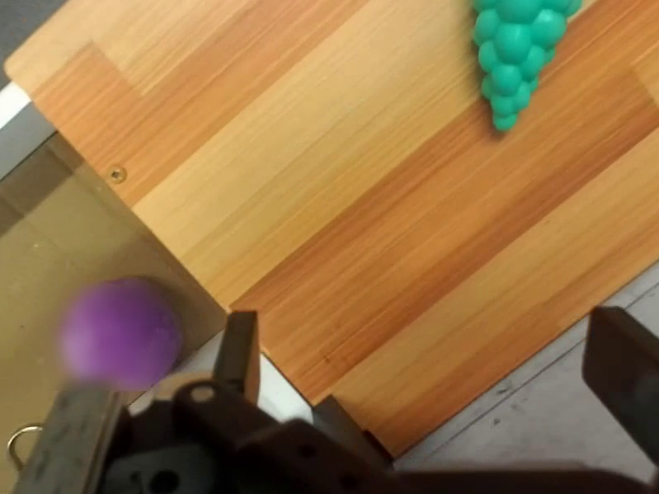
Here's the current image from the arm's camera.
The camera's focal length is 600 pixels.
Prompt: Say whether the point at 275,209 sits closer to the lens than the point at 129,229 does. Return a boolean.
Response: True

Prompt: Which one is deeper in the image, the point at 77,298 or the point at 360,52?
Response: The point at 77,298.

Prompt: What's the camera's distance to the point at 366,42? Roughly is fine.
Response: 26 cm.

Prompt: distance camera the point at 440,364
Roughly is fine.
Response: 30 cm.

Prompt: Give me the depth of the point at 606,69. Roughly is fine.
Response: 26 cm.

